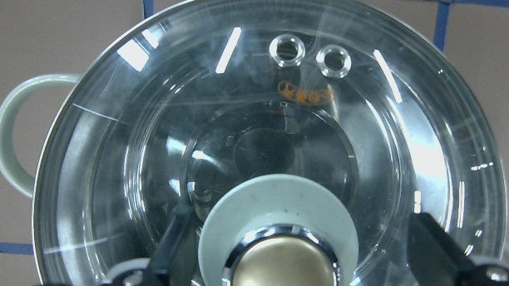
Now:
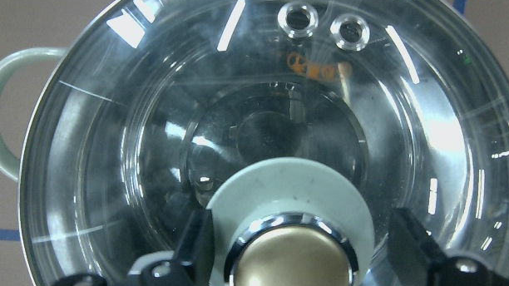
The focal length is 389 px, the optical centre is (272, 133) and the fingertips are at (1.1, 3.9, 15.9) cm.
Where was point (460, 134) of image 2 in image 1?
[440, 149]
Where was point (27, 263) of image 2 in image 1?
[39, 273]
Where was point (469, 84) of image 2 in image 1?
[444, 105]
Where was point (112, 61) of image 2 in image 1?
[120, 87]
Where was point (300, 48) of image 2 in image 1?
[289, 76]
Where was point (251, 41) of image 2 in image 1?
[246, 65]
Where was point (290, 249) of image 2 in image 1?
[281, 257]
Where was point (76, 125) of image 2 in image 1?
[86, 145]
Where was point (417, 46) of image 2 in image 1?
[396, 70]
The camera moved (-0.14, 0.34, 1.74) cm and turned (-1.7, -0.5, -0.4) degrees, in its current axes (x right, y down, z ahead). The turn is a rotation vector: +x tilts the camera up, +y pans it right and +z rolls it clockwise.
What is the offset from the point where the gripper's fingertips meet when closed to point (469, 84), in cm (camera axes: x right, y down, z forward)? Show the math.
In image 1: (444, 105)
Lens distortion: small
Corrected for the turn = (444, 105) rotated by (1.7, 0.5, 0.4) degrees = (449, 94)
Disparity in x = 449 - 469 = -20 px
Pixels from centre = 449 - 272 = 177 px
Depth = (focal length × move right - pixels from centre × move ahead) / disparity = (389 × (-0.14) - 177 × 1.74) / (-20) = (-54.46 - 307.98) / (-20) = -362.44 / (-20) = 18.1 cm
Right of the camera = (x - centre x) × depth / focal length = (469 - 272) × 18.1 / 389 = 9.2 cm
Down from the camera = (y - centre y) × depth / focal length = (84 - 133) × 18.1 / 389 = -2.3 cm
Offset = (right, down, depth) - fingertips = (9.2, -2.3, 18.1) - (1.1, 3.9, 15.9) = (8.1, -6.2, 2.2) cm
Is that point where the fingertips would close? no
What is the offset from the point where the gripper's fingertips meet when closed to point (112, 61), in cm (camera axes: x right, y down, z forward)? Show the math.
In image 1: (120, 87)
Lens distortion: small
Corrected for the turn = (120, 87) rotated by (1.7, 0.5, 0.4) degrees = (124, 74)
Disparity in y = 74 - 61 = 13 px
Pixels from centre = 74 - 133 = -59 px
Depth = (focal length × move down - pixels from centre × move ahead) / disparity = (389 × 0.34 - (-59) × 1.74) / 13 = (132.26 - (-102.66)) / 13 = 234.92 / 13 = 18.1 cm
Right of the camera = (x - centre x) × depth / focal length = (112 - 272) × 18.1 / 389 = -7.4 cm
Down from the camera = (y - centre y) × depth / focal length = (61 - 133) × 18.1 / 389 = -3.4 cm
Offset = (right, down, depth) - fingertips = (-7.4, -3.4, 18.1) - (1.1, 3.9, 15.9) = (-8.5, -7.3, 2.2) cm
Is that point where the fingertips would close? no
